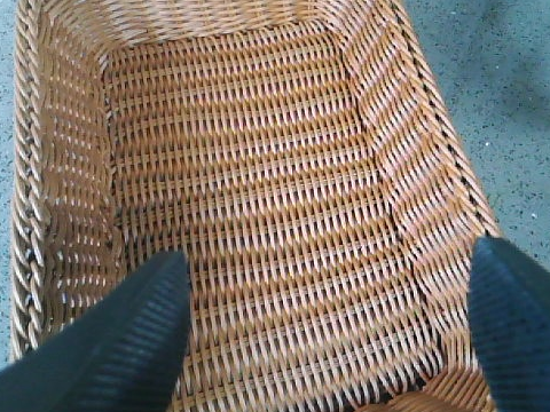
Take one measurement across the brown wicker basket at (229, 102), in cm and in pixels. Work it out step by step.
Real size: about 24.8 cm
Edges: (15, 185), (477, 182)
Size in the image = sqrt((477 - 15)^2 + (185 - 182)^2) = 462 px
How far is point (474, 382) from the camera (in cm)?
28.8
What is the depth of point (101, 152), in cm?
36.2
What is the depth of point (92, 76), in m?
0.393
